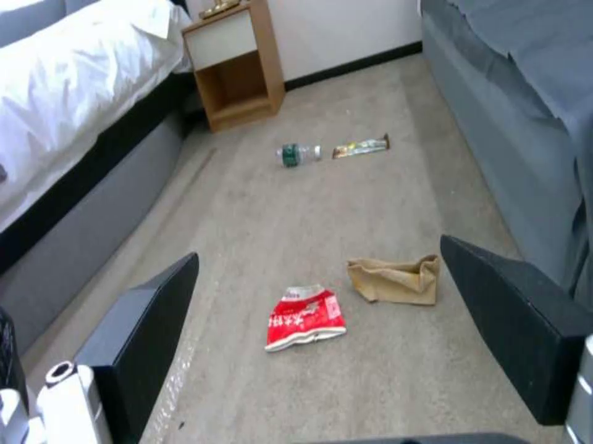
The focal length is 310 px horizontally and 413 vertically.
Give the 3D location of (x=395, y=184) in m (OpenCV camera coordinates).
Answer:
(0.296, -0.074, 0.914)

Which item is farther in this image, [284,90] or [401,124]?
[284,90]

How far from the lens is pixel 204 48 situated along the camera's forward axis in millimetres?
1544

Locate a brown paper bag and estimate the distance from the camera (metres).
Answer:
[395,280], 0.610 metres

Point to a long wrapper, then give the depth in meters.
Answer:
(362, 145), 1.127 meters

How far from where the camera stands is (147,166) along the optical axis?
1.304 meters

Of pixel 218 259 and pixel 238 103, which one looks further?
pixel 238 103

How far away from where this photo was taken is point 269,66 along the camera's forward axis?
164.2cm

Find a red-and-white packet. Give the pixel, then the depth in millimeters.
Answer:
(306, 315), 641 millimeters

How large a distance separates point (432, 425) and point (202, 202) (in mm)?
970

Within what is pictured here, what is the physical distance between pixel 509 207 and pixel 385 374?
1.211ft

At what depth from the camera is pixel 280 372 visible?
0.590m

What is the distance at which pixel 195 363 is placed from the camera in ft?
2.168

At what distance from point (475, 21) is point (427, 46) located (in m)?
0.653

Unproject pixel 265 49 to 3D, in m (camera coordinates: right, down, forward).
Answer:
(-0.163, -0.669, 1.605)

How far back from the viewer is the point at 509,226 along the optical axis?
2.108ft

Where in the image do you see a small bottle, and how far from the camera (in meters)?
(297,154), 1.163 meters

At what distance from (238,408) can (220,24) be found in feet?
4.487

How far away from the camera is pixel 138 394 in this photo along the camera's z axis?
0.257 ft

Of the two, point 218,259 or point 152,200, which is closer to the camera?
point 218,259

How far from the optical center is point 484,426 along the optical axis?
43.6 centimetres
